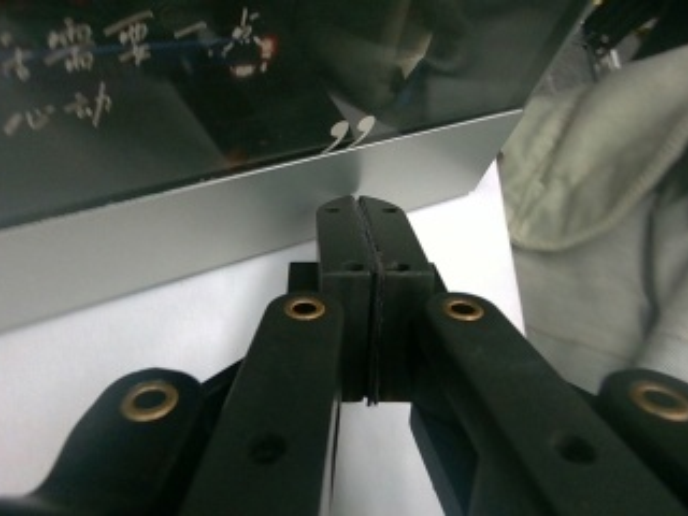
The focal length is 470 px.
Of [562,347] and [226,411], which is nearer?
[226,411]

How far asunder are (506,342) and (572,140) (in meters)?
0.21

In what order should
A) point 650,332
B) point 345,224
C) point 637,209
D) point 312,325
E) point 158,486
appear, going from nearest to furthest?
point 158,486 < point 312,325 < point 345,224 < point 650,332 < point 637,209

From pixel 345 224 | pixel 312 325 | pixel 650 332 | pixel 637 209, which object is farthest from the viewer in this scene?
pixel 637 209

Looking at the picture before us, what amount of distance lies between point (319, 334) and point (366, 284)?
17 mm

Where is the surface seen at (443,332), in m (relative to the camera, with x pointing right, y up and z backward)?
(0.015, -0.011, -0.070)

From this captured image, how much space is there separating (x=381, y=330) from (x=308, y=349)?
2.3 cm

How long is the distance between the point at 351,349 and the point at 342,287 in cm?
1.3

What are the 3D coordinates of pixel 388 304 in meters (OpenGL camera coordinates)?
(0.008, -0.008, -0.083)

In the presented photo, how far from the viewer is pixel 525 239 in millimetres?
221

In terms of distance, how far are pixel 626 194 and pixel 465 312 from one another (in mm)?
141

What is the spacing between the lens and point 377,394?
0.09 meters

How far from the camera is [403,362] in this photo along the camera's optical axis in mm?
88

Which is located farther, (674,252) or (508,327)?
(674,252)

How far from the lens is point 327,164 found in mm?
112

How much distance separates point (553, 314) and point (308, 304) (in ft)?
0.46

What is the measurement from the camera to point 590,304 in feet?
0.61

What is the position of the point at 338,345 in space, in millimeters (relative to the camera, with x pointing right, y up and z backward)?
(-1, -12, -67)

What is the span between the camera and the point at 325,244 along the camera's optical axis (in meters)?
0.09

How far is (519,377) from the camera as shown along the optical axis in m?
0.06

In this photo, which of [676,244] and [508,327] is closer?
[508,327]

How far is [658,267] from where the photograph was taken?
0.603ft

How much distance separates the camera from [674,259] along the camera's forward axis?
0.18m
